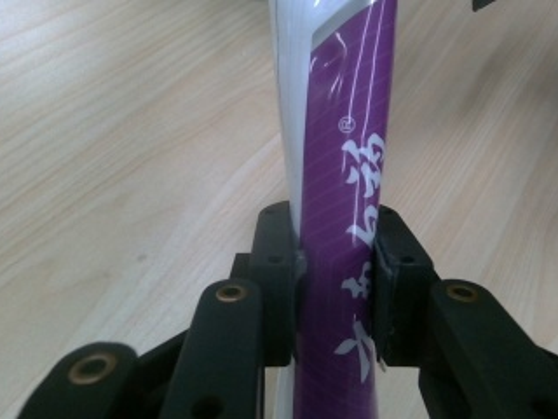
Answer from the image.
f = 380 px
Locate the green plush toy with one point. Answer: Not in frame.
